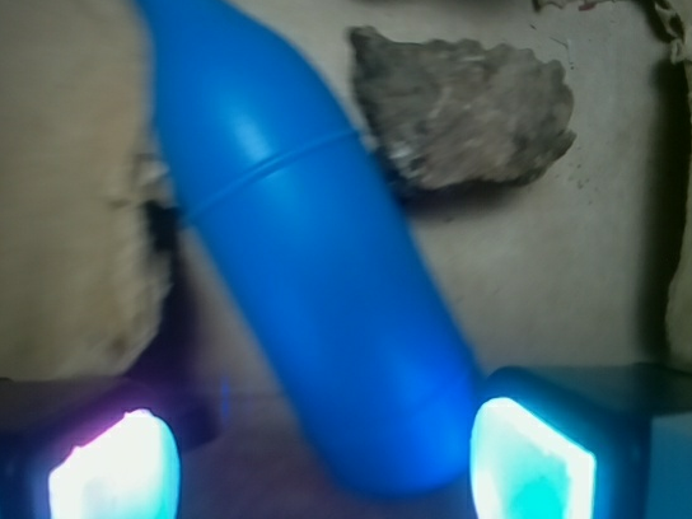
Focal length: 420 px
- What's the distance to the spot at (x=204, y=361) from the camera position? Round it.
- 9 centimetres.
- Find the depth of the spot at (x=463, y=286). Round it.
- 9 centimetres.
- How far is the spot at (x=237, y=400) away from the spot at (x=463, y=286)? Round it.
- 5 centimetres.
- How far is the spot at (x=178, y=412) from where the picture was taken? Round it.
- 9 centimetres.
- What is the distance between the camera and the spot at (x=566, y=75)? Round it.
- 9 centimetres.
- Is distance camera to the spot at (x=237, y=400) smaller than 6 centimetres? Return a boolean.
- False
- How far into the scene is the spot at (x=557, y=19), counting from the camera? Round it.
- 9 centimetres.
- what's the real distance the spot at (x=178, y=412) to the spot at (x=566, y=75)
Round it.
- 11 centimetres.
